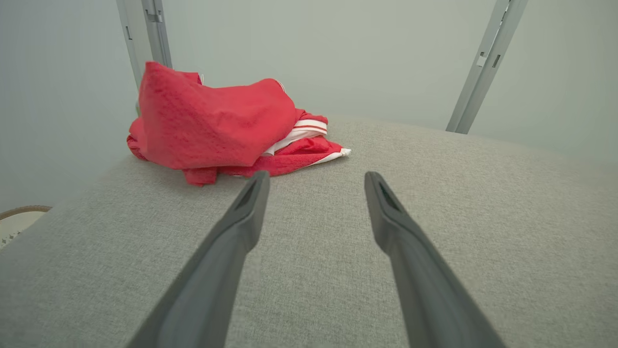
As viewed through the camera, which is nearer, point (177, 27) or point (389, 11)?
point (389, 11)

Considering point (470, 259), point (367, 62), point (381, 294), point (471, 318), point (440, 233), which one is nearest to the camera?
point (471, 318)

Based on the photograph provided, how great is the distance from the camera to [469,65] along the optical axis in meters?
0.658

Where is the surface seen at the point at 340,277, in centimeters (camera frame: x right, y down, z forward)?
(2.6, 8.4, 19.8)

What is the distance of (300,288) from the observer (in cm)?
18.9

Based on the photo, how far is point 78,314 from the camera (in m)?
0.163

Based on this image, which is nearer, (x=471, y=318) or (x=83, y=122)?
(x=471, y=318)

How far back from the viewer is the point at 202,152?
0.726ft

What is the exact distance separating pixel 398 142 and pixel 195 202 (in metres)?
0.310

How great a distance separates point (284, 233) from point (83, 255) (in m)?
0.170

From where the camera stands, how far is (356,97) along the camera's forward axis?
0.767 m

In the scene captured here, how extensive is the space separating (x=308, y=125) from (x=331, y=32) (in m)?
0.491

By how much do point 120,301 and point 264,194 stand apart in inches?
6.61

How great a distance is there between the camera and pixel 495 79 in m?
0.670

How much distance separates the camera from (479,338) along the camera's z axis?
5.0 centimetres

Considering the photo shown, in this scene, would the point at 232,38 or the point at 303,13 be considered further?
the point at 232,38

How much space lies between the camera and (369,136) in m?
0.399

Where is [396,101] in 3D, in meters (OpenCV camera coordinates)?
(0.276, -0.229, 0.750)

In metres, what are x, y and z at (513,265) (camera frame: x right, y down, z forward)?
(0.186, 0.083, 0.214)

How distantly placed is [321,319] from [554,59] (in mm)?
892

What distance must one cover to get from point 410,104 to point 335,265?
2.250 feet

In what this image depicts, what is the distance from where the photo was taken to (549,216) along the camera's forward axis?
26.7cm

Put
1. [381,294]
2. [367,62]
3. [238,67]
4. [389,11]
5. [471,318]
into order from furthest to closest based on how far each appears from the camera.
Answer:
[238,67]
[367,62]
[389,11]
[381,294]
[471,318]
